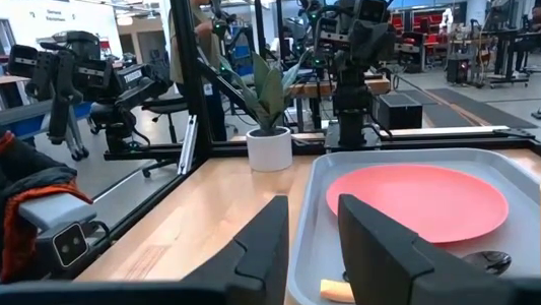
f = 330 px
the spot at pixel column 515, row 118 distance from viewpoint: 3181 mm
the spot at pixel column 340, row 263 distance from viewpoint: 389 mm
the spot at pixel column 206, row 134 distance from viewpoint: 801 mm
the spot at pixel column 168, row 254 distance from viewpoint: 446 mm
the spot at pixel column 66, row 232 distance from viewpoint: 427 mm
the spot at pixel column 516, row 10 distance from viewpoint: 4540 mm
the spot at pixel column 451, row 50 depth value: 4872 mm
